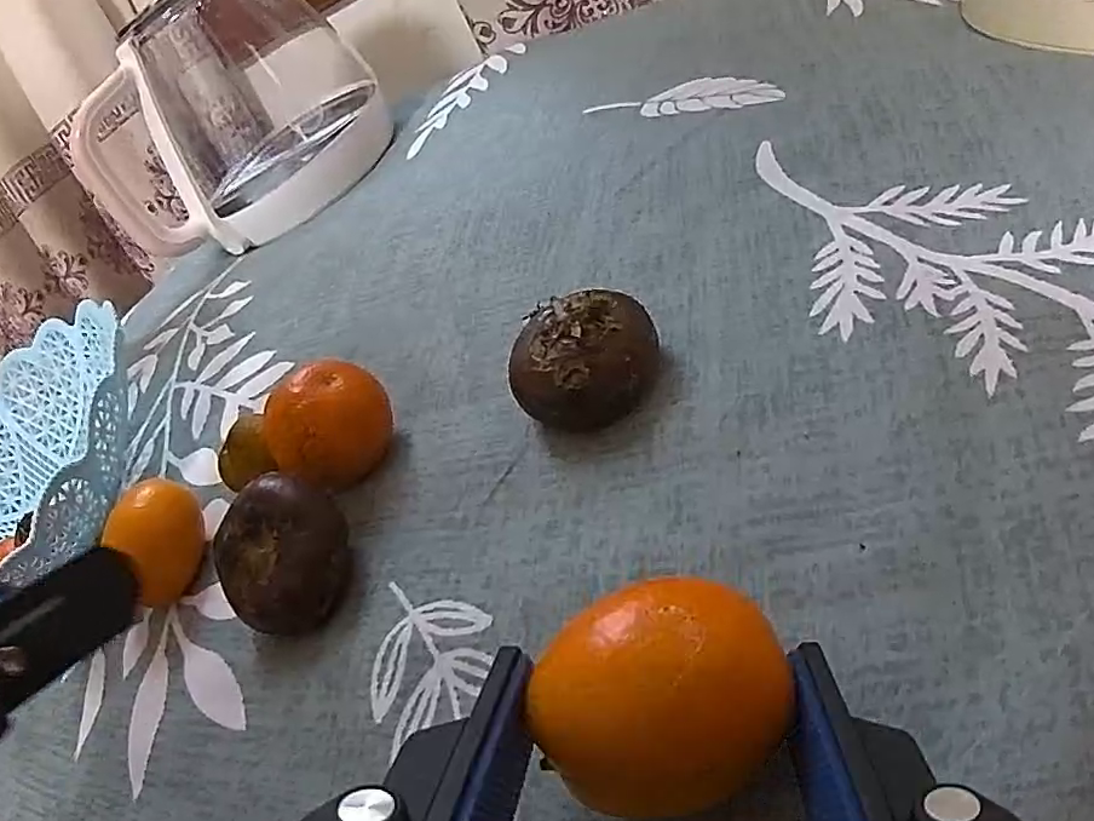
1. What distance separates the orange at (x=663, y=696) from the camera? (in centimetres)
10.0 cm.
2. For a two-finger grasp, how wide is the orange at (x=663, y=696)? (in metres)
0.040 m.
